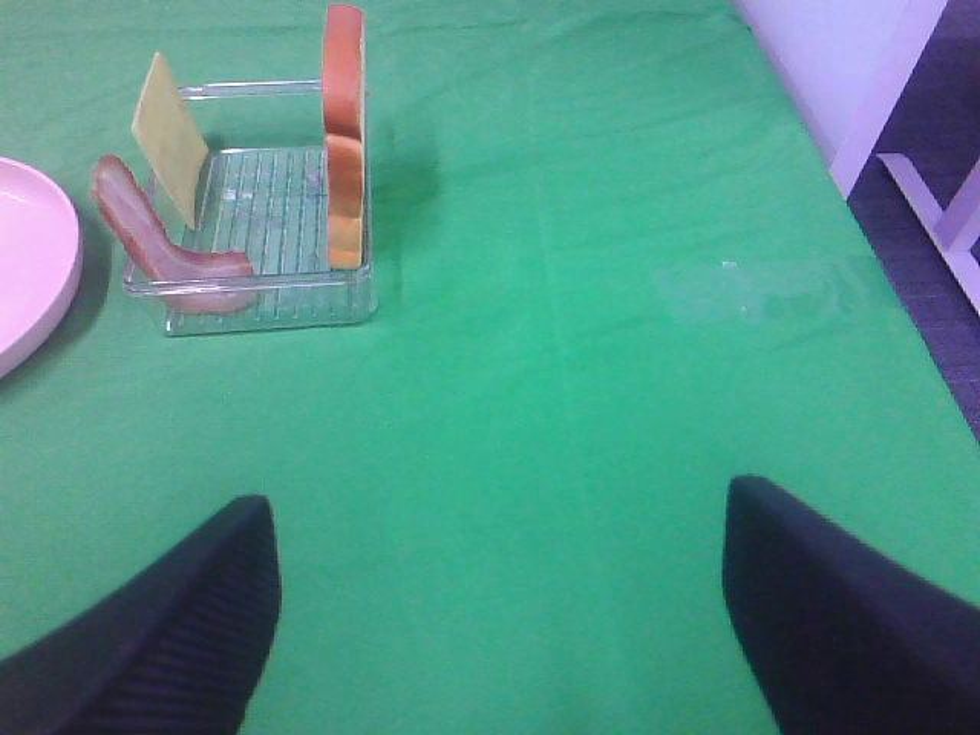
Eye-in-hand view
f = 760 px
(1) Say whether the bacon strip seen at <155, 247> is left of the gripper.
Solution: yes
(2) Estimate the straight-line distance from the gripper tips to the upright bread slice seen at <345, 129>. Reply in plain English.
Solution: approx 32.9 cm
(3) please estimate depth for the bacon strip seen at <155, 247>
Reply in plain English.
Solution: About 43.6 cm from the camera.
